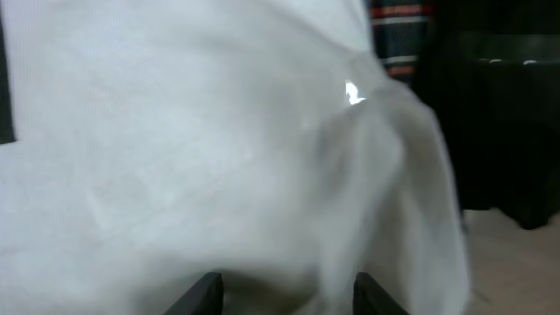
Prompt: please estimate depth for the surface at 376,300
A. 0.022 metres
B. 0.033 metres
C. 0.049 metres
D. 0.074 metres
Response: D

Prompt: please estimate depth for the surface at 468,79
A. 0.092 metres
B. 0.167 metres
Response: B

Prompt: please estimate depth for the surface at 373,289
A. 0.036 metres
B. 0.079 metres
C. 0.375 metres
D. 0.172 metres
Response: B

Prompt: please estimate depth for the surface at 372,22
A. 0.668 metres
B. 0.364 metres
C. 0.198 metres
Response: C

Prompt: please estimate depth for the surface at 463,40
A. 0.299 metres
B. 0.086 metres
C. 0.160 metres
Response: C

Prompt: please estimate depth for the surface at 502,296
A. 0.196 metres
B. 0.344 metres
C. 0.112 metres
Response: B

